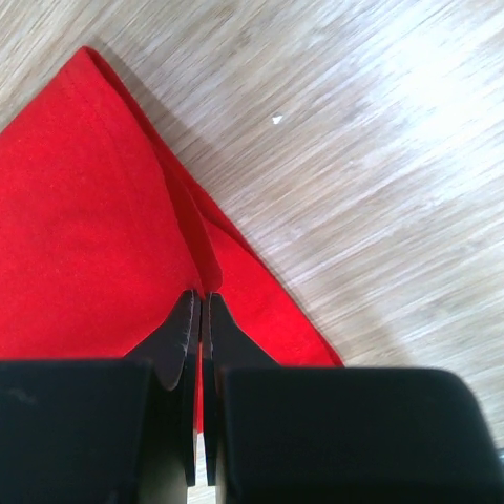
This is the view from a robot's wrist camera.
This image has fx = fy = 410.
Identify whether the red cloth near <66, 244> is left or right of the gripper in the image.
Left, judging by the image.
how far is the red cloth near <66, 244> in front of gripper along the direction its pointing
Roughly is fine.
About 7 centimetres, forward only.
